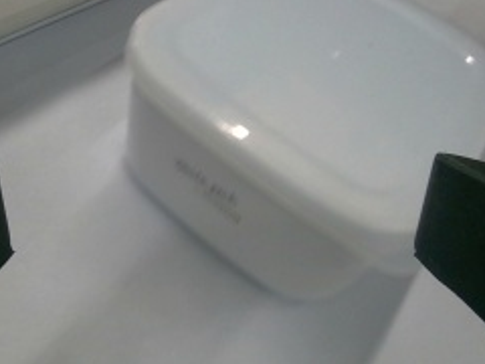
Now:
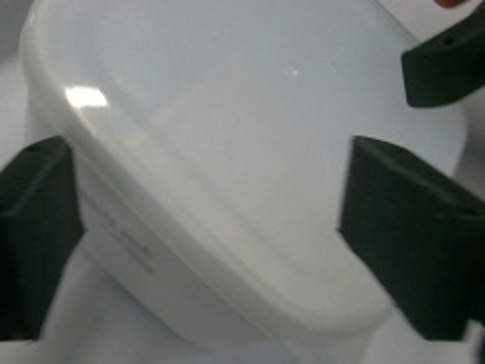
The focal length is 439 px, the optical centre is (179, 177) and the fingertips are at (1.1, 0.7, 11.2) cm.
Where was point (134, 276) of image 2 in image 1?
[221, 230]
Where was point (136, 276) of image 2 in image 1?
[223, 229]
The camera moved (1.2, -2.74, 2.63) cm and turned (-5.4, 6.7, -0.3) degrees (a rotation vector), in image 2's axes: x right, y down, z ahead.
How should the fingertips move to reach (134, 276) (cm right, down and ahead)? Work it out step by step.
Same point in image 1: (221, 230)
Lens distortion: small
Corrected for the turn = (221, 230) rotated by (5.4, -6.7, 0.3) degrees = (169, 188)
Shift in y = 188 - 276 = -88 px
Pixels from centre = 188 - 177 = 11 px
Depth = (focal length * move down - pixels from centre * move ahead) / shift = (439 * (-2.74) - 11 * 2.63) / (-88) = (-1202.86 - 28.93) / (-88) = -1231.79 / (-88) = 14.0 cm
Right of the camera = (x - centre x) * depth / focal length = (134 - 179) * 14.0 / 439 = -1.4 cm
Down from the camera = (y - centre y) * depth / focal length = (276 - 177) * 14.0 / 439 = 3.2 cm
Offset = (right, down, depth) - fingertips = (-1.4, 3.2, 14.0) - (1.1, 0.7, 11.2) = (-2.5, 2.5, 2.8) cm
Between the fingers? no
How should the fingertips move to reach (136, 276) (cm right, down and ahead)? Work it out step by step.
Same point in image 1: (223, 229)
Lens distortion: small
Corrected for the turn = (223, 229) rotated by (5.4, -6.7, 0.3) degrees = (171, 187)
Shift in y = 187 - 276 = -89 px
Pixels from centre = 187 - 177 = 10 px
Depth = (focal length * move down - pixels from centre * move ahead) / shift = (439 * (-2.74) - 10 * 2.63) / (-89) = (-1202.86 - 26.3) / (-89) = -1229.16 / (-89) = 13.8 cm
Right of the camera = (x - centre x) * depth / focal length = (136 - 179) * 13.8 / 439 = -1.4 cm
Down from the camera = (y - centre y) * depth / focal length = (276 - 177) * 13.8 / 439 = 3.1 cm
Offset = (right, down, depth) - fingertips = (-1.4, 3.1, 13.8) - (1.1, 0.7, 11.2) = (-2.5, 2.4, 2.6) cm
Between the fingers? no
